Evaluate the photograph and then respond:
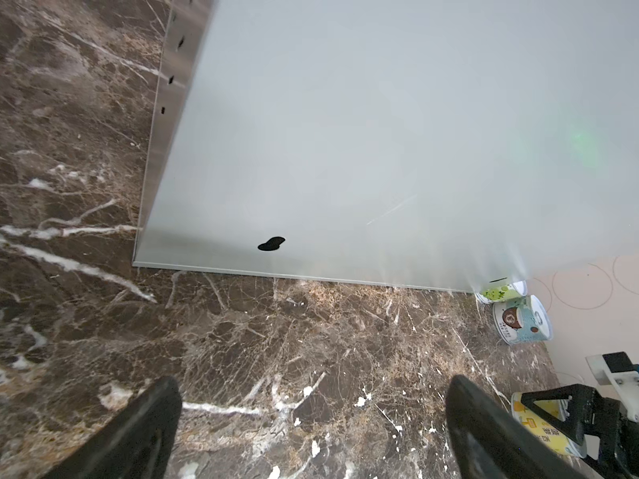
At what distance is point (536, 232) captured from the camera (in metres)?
0.234

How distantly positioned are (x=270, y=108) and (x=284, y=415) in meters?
0.212

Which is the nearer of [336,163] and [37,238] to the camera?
[336,163]

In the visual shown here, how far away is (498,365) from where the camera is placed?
457mm

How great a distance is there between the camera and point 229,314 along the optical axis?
0.698ft

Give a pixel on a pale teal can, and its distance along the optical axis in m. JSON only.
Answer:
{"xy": [521, 320], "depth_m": 0.481}

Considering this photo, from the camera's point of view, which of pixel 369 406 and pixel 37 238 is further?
pixel 369 406

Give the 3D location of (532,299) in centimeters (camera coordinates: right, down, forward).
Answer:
(37.8, 10.1, 48.9)

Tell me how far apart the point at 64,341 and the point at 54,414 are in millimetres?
35

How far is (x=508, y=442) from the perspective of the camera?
0.221 ft

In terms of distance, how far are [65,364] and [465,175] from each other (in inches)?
9.33

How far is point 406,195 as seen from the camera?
14.7 cm

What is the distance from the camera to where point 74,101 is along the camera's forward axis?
197 mm

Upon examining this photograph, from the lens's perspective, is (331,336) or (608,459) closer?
(331,336)

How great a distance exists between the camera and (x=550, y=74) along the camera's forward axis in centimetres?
8.9

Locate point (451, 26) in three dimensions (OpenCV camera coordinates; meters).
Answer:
(0.034, -0.052, 0.071)

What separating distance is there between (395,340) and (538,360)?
456 mm

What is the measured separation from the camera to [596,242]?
0.293m
